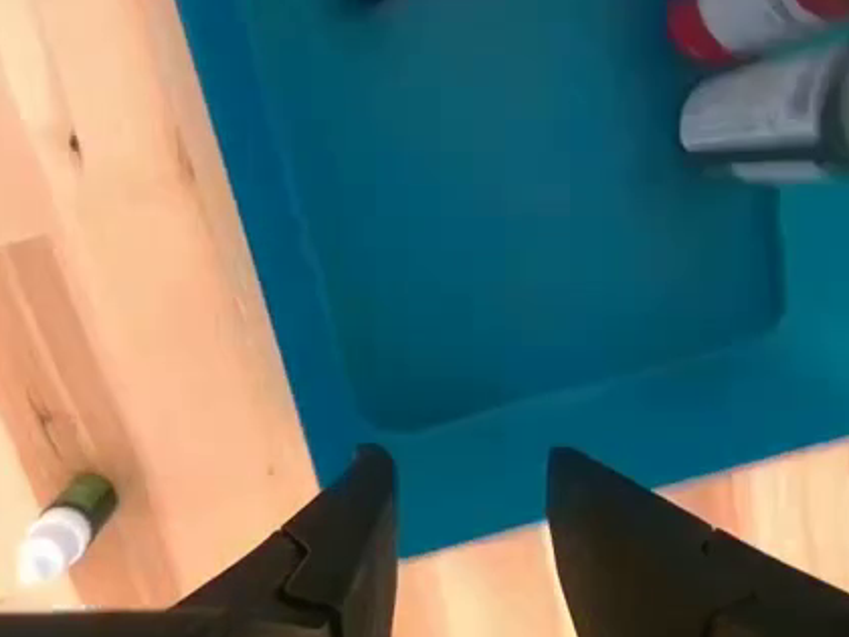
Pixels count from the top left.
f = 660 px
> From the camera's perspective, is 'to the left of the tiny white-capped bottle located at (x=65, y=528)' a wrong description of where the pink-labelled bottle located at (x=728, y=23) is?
yes
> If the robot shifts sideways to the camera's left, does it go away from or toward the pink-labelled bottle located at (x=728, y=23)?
away from
